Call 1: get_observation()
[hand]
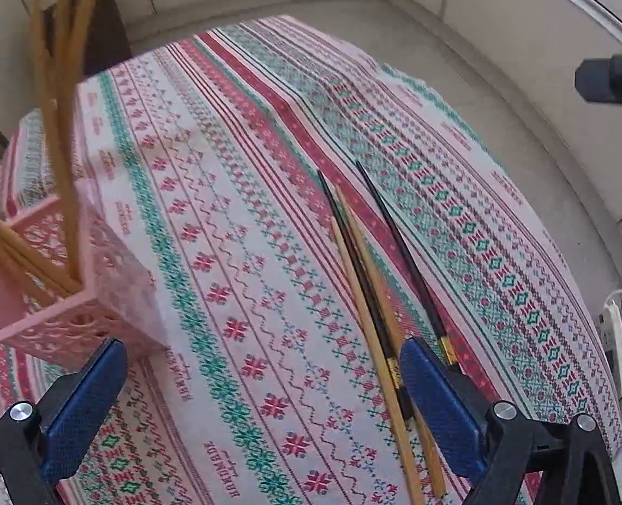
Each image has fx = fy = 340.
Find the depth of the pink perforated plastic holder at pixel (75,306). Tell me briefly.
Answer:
I'd say 11.6 centimetres.
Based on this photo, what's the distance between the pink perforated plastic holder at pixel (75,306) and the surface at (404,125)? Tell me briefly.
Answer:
Close to 30.5 centimetres.
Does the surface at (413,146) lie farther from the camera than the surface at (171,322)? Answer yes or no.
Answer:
yes
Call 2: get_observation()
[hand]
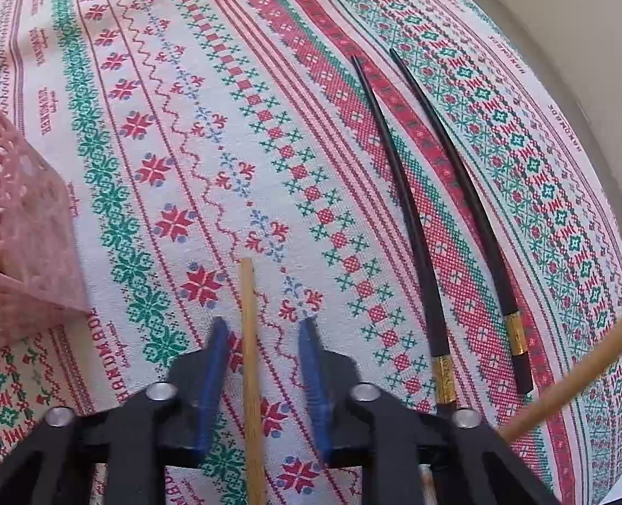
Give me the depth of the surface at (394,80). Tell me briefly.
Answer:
I'd say 16.5 centimetres.
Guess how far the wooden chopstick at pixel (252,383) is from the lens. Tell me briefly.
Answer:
Depth: 11.7 centimetres.
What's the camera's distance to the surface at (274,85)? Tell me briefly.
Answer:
Around 15.2 centimetres.
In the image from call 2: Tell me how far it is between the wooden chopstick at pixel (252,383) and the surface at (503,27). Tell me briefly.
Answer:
Close to 34.0 centimetres.
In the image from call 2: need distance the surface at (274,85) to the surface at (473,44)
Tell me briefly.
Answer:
Around 16.0 centimetres.
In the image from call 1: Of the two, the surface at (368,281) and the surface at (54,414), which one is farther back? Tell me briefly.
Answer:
Farther: the surface at (368,281)
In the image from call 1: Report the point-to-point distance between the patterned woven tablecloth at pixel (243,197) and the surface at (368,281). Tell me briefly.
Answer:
11.7 centimetres or so.
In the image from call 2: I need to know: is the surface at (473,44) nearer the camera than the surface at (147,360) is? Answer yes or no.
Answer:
no
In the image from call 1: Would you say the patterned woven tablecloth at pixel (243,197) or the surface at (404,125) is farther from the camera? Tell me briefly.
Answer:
Farther: the surface at (404,125)
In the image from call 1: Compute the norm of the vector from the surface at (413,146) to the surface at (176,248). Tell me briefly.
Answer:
Best guess: 22.4 centimetres.
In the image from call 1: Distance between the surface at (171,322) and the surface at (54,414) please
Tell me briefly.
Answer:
My estimate is 16.1 centimetres.
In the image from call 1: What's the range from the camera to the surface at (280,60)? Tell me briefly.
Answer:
Estimated at 34.1 centimetres.
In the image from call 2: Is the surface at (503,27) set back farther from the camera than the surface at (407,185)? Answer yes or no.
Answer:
yes
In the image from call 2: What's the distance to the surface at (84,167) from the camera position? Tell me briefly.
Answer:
The surface at (84,167) sits about 12.9 centimetres away.
